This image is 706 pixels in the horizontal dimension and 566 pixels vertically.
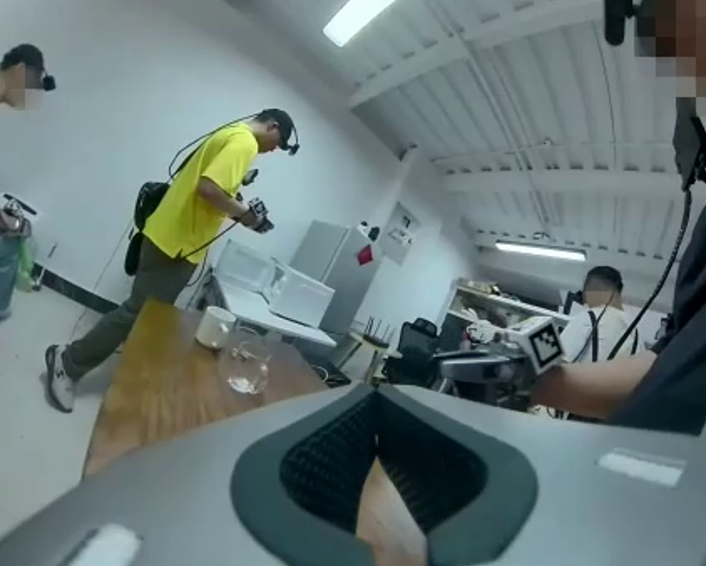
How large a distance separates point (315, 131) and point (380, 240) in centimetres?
125.8

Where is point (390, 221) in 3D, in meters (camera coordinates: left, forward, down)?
(-0.398, 2.601, -0.649)

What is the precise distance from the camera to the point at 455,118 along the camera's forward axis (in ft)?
6.39

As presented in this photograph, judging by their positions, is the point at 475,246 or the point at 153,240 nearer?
the point at 153,240

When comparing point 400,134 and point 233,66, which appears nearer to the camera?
point 233,66

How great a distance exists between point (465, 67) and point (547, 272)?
311.9 centimetres

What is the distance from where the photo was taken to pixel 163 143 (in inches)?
58.63

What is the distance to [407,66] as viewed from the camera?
1527mm

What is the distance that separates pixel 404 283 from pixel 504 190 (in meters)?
1.55

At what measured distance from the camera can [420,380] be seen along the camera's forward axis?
266.1 cm

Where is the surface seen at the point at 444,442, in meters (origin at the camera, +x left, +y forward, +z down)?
(-0.029, 0.075, 0.054)

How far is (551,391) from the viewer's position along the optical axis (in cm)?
31.5

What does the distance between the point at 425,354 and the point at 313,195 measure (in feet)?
6.96

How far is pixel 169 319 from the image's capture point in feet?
2.26

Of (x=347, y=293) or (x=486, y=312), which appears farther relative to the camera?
(x=486, y=312)

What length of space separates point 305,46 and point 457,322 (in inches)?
153.47

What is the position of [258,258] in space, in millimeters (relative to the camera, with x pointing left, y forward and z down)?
(606, 1569, -149)

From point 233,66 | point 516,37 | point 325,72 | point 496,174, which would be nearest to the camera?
point 516,37

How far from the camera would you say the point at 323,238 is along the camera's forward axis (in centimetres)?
204.2

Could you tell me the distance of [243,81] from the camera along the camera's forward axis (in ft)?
5.38

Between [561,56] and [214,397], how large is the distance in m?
2.32

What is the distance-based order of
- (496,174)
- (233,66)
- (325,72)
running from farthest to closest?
1. (496,174)
2. (325,72)
3. (233,66)

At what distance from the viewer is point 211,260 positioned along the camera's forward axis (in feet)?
6.17
